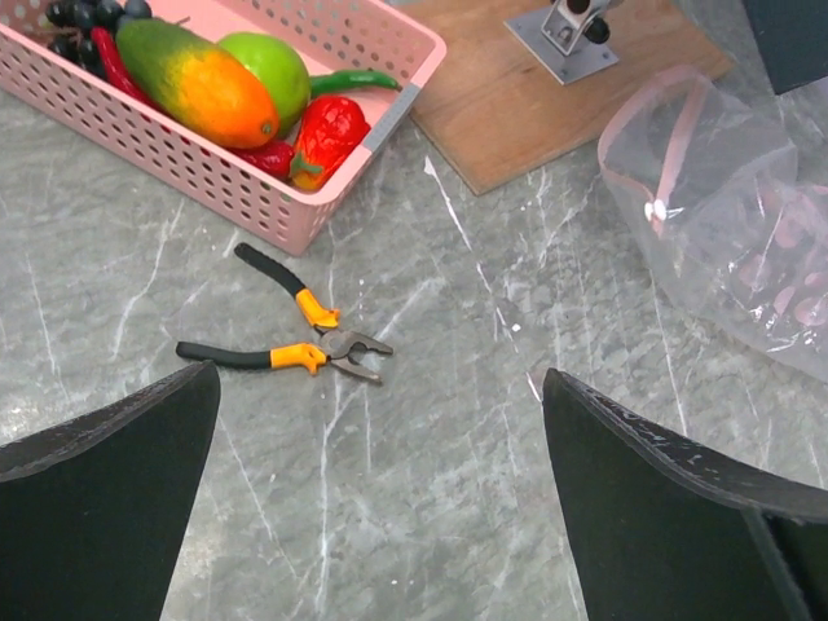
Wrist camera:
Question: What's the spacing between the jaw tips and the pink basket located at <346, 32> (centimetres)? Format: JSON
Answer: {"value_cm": 41.9}

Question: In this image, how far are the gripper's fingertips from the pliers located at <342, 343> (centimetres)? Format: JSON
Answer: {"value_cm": 24.3}

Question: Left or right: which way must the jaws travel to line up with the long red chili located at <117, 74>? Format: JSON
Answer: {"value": "left"}

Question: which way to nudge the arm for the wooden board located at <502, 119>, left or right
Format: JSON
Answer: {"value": "right"}

